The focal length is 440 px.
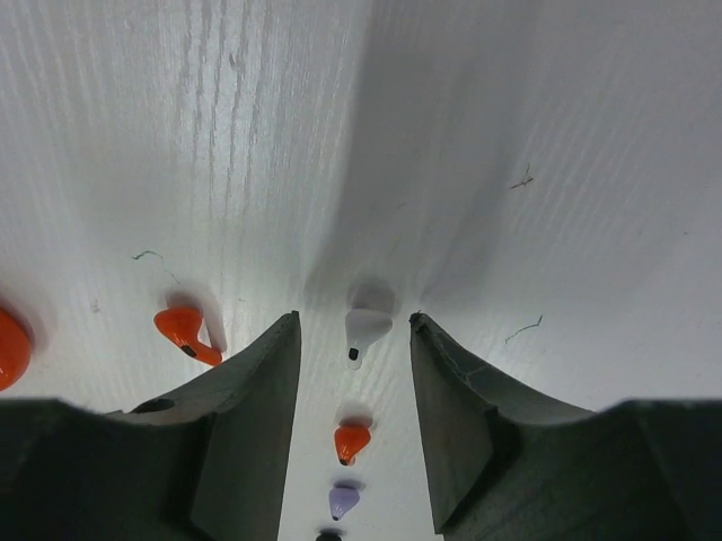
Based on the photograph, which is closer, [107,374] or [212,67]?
[212,67]

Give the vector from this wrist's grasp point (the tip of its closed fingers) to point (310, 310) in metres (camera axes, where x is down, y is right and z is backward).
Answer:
(-0.003, -0.016, -0.010)

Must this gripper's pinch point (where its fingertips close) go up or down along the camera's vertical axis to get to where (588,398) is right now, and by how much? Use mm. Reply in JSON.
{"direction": "down", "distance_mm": 35}

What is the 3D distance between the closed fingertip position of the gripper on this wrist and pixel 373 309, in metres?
0.010

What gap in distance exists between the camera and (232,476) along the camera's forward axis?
7.2cm

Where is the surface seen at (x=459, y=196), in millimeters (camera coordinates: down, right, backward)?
(-22, 29, -129)

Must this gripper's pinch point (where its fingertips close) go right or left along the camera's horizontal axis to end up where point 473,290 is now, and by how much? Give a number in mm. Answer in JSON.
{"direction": "right", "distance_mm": 40}

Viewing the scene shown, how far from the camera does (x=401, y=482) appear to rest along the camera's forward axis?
0.230m

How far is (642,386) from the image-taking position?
172mm

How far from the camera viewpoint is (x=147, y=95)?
117mm

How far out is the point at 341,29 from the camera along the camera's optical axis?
10.4 cm

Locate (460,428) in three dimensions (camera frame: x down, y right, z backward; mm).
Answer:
(29, 18, -81)

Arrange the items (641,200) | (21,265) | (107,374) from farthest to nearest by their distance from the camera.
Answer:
(107,374) > (21,265) > (641,200)

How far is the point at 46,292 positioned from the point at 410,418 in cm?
15.5

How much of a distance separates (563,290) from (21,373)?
0.211 m

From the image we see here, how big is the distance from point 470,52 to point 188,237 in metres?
0.101

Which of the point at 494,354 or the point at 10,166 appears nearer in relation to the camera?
the point at 10,166

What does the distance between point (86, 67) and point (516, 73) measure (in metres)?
0.110

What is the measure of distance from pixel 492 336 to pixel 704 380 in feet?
0.284

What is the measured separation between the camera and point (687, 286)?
0.466 feet

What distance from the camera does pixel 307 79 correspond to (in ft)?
0.367

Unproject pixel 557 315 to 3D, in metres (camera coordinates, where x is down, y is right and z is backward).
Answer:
(0.015, 0.069, -0.153)

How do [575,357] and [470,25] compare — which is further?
[575,357]

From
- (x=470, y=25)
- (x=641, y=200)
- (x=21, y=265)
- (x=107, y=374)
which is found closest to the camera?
(x=470, y=25)

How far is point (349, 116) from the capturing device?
11.7 centimetres

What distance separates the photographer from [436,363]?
10.5 centimetres

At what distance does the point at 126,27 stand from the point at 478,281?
0.401ft
